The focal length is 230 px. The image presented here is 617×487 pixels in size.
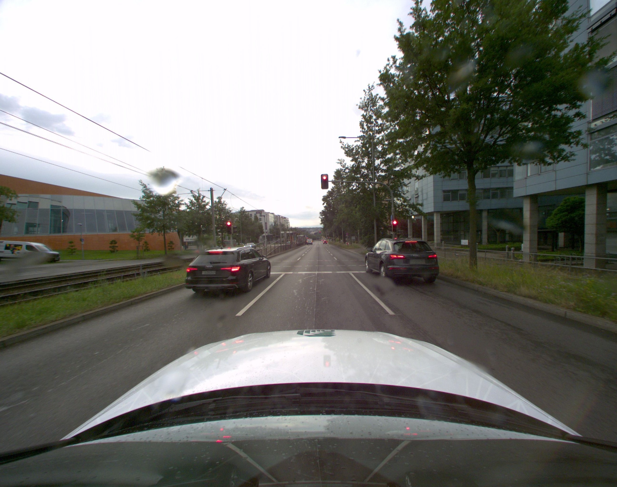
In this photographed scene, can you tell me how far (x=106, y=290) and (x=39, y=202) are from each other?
55.1 m

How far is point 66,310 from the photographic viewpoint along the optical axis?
195 inches

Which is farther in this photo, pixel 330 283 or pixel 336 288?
pixel 330 283

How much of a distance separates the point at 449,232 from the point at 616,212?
25.8 m

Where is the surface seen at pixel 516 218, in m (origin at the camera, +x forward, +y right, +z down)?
(37.41, 32.97, -3.71)

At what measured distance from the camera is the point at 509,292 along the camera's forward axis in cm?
596

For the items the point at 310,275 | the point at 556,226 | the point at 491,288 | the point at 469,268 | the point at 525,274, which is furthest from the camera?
the point at 556,226

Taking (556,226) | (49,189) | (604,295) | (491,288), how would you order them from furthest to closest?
(49,189) > (556,226) > (491,288) > (604,295)

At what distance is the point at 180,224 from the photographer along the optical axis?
38699mm

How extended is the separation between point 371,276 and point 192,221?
47.0m

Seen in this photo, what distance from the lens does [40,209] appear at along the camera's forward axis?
1618 inches

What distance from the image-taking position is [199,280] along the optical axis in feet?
21.2

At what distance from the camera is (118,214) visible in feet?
177

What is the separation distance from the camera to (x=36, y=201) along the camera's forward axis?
1590 inches

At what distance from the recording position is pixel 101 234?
44154mm

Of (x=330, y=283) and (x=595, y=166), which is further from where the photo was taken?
(x=595, y=166)

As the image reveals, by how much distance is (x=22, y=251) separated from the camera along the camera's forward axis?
2596 cm

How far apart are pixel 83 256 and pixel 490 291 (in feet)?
161

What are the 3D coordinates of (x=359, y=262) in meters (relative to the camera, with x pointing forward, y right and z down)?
(16.80, 3.36, 1.44)

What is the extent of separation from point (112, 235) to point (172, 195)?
18549 mm

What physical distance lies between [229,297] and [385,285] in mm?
5010

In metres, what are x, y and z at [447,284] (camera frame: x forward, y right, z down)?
(7.89, 4.61, 1.42)

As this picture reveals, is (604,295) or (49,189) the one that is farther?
(49,189)
